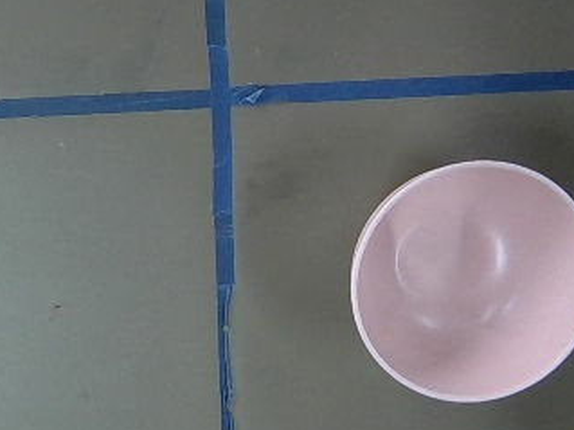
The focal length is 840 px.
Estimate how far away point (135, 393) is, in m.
0.465
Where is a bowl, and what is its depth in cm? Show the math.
Position in the image: (475, 281)
Endpoints: (474, 162), (474, 402)
Apparent span = 402 - 162 = 240 px
Real span ≈ 11.8 cm
Distance = focal length · real span / apparent span = 840 · 11.8 / 240 = 41.3 cm
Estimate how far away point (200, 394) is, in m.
0.466
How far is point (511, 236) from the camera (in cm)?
43.7
